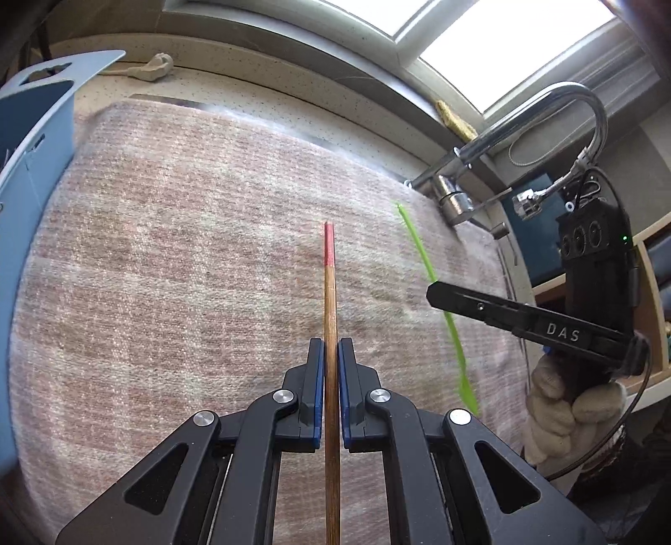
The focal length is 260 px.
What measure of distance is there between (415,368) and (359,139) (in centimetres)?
33.4

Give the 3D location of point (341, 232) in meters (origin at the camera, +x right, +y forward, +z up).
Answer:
(0.008, 0.200, 0.036)

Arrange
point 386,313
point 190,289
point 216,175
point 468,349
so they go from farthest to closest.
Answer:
point 468,349 → point 386,313 → point 216,175 → point 190,289

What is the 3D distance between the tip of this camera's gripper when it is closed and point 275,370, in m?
0.036

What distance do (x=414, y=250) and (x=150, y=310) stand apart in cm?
22.4

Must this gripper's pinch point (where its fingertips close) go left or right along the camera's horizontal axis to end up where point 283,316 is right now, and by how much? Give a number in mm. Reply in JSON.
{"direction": "left", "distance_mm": 28}

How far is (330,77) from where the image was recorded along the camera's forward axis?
0.313 m

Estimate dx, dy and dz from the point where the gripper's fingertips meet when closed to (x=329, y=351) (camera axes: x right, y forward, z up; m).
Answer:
(0.000, -0.019, 0.003)

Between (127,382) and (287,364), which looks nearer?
(127,382)

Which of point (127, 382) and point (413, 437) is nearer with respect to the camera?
point (413, 437)

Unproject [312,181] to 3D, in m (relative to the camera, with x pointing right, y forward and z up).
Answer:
(-0.016, 0.206, 0.082)

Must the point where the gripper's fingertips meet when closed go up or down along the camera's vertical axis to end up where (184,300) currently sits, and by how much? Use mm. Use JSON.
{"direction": "up", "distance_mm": 23}

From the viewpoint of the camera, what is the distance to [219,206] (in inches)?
6.08

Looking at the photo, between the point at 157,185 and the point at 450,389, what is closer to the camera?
the point at 157,185

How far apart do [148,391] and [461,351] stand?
257mm

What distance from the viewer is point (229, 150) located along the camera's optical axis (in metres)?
0.174

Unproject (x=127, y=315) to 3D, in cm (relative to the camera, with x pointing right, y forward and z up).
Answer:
(-10.6, 10.3, -1.9)

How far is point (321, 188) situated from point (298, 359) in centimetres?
13.7

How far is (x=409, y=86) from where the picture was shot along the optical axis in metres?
0.404

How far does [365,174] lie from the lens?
247mm

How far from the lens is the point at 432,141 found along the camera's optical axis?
0.449 m

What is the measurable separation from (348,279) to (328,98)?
336 millimetres

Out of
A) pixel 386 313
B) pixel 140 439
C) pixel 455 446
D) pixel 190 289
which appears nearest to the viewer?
pixel 455 446

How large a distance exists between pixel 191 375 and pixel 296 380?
6.4 centimetres

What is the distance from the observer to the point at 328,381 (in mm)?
103

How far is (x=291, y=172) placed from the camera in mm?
197

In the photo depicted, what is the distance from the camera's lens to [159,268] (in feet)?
0.398
